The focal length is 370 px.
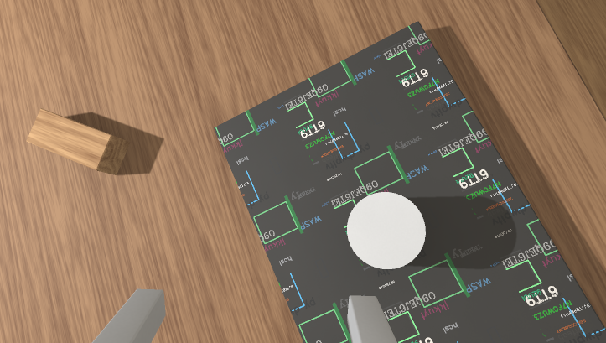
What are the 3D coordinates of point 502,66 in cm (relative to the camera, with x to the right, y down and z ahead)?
(13.3, -7.0, 25.5)

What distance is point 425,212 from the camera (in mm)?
233

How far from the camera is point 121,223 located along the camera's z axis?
285 millimetres

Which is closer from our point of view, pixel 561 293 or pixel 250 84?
pixel 561 293

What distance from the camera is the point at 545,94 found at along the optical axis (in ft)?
0.811

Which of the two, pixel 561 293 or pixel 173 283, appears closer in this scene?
pixel 561 293

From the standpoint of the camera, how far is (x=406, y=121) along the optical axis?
24.5 cm

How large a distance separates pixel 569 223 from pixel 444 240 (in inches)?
3.04

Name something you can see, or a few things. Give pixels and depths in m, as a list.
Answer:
- block (78, 142): 0.278 m
- cylinder (385, 231): 0.203 m
- book (466, 198): 0.231 m

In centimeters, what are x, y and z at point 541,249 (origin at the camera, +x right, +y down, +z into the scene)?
(13.7, 4.5, 21.9)

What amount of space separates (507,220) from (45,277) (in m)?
0.335

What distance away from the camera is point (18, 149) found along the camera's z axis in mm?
314

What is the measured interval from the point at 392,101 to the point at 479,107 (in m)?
0.058

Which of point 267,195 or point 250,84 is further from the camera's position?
point 250,84

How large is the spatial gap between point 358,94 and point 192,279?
17.6 cm

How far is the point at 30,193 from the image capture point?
0.999 ft

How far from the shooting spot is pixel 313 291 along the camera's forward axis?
23.7 centimetres

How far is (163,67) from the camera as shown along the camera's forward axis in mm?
302
